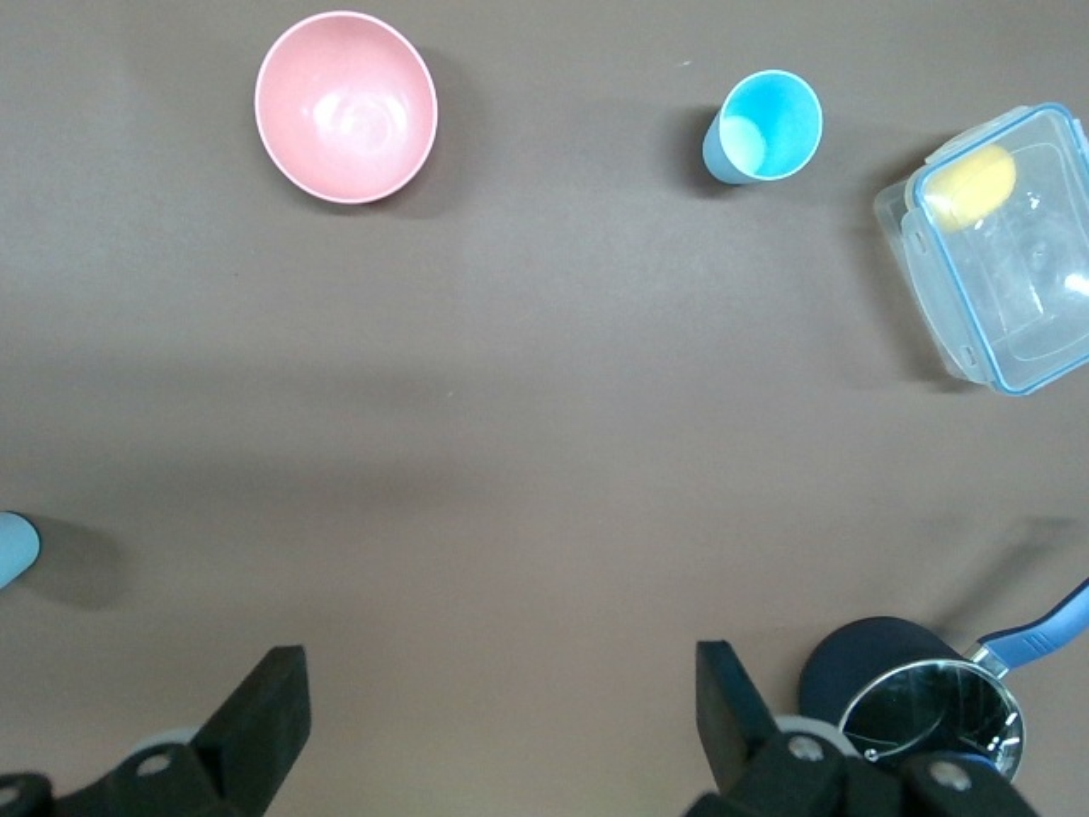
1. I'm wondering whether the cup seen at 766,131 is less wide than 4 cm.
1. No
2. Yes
1. No
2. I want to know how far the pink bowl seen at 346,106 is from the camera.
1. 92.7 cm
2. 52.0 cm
2. 52.0 cm
